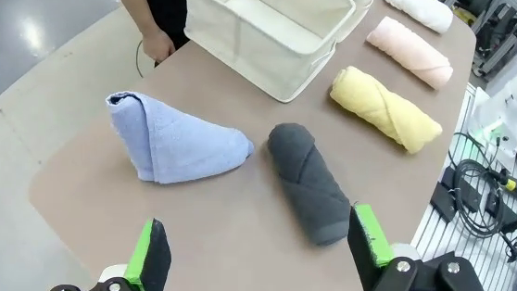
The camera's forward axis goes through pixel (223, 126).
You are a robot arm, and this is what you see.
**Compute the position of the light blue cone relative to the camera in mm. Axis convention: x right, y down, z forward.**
(-63, 23, 452)

